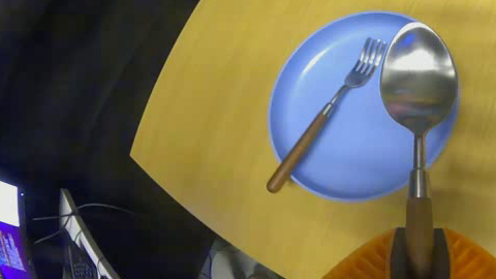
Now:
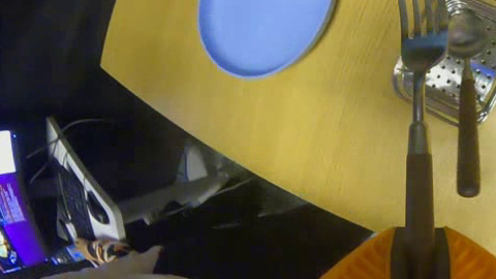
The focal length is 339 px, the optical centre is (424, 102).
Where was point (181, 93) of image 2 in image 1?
[235, 205]
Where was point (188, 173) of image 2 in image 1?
[213, 275]
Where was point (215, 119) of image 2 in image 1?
[283, 242]
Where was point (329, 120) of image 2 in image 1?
hidden
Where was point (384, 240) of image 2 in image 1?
on the gripper
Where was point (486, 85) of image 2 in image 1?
out of view
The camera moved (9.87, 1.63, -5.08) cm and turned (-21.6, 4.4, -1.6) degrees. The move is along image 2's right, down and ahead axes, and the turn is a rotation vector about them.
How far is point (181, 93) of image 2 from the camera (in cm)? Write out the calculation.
Same point in image 1: (235, 205)
Lens distortion: too large to triangulate
Estimated depth ≈ 40.0 cm
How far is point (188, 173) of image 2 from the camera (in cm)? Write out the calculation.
Same point in image 1: (213, 275)
Lens distortion: too large to triangulate
Estimated depth ≈ 131.1 cm
